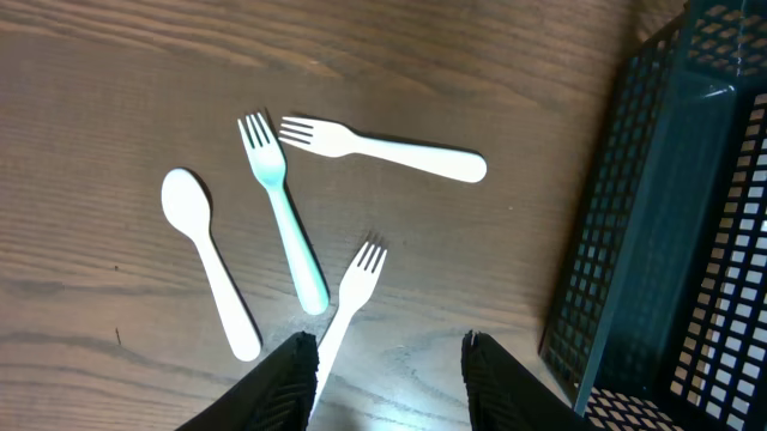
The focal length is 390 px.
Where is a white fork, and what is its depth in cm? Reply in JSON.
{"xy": [320, 137], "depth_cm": 30.2}
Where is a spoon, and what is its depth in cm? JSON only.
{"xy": [185, 199], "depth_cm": 30.0}
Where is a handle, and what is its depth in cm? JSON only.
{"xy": [305, 269], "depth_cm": 30.4}
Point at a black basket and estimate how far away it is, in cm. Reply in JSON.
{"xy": [653, 345], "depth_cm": 32.0}
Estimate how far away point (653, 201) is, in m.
0.315
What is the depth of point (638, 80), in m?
0.275
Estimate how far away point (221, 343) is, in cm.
30.9
